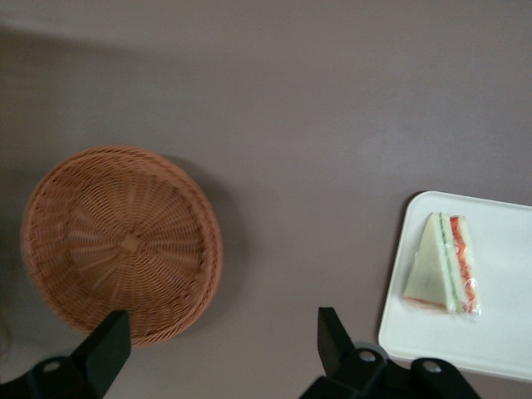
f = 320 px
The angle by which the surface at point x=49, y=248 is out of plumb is 28 degrees.
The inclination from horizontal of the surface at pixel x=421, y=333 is 0 degrees.
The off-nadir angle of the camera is 8 degrees.
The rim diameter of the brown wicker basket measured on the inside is 26.8 cm.
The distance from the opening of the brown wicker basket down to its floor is 4.6 cm.
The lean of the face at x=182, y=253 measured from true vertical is 89 degrees.
